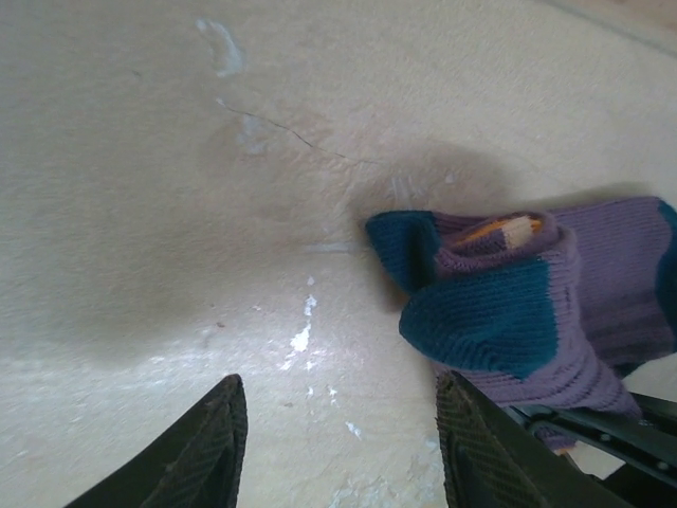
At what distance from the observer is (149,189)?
0.11m

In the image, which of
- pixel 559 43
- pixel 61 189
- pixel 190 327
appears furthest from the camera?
pixel 559 43

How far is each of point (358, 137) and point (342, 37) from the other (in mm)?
28

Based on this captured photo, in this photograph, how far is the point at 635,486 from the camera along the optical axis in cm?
14.2

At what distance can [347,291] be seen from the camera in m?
0.14

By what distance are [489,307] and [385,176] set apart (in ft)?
0.17

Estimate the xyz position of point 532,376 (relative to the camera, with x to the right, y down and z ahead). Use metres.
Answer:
(0.057, 0.036, 0.118)

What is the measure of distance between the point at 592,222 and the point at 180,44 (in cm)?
16.2

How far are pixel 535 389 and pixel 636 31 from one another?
145mm

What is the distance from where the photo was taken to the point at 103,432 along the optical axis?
0.12 meters

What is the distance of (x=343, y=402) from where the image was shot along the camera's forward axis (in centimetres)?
14.8

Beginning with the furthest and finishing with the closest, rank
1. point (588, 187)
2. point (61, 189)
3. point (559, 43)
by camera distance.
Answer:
point (588, 187) > point (559, 43) > point (61, 189)

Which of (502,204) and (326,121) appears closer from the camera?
(326,121)

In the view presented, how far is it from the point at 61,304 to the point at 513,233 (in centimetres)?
12.5

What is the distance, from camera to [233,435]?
0.281 ft

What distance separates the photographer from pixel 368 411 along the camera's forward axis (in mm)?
154

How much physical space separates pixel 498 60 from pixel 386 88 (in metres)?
0.05

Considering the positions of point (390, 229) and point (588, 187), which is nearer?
point (390, 229)

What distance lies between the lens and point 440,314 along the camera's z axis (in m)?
0.12

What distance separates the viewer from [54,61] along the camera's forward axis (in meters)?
0.09

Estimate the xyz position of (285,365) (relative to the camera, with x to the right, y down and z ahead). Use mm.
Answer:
(-16, 38, 136)

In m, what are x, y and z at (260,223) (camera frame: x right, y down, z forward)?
(-0.022, -0.008, 0.122)

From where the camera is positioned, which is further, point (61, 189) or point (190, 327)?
point (190, 327)
